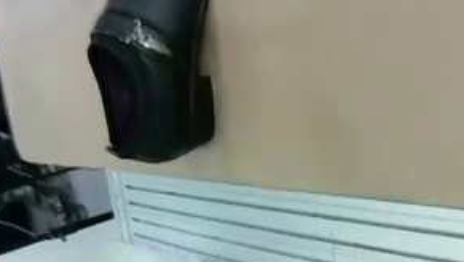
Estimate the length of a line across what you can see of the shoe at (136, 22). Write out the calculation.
Real size ≈ 10.0 cm
Edge pixels: (96, 24), (204, 19)
Apparent size = √((204 - 96)² + (24 - 19)²) = 108 px
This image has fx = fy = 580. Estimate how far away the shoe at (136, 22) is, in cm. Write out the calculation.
Distance from the camera = focal length · real size / apparent size = 580 · 10.0 / 108 = 53.7 cm
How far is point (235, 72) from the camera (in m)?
0.523
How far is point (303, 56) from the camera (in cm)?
45.8
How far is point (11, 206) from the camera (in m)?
3.693
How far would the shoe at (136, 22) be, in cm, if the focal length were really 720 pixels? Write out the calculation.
Distance from the camera = focal length · real size / apparent size = 720 · 10.0 / 108 = 66.7 cm
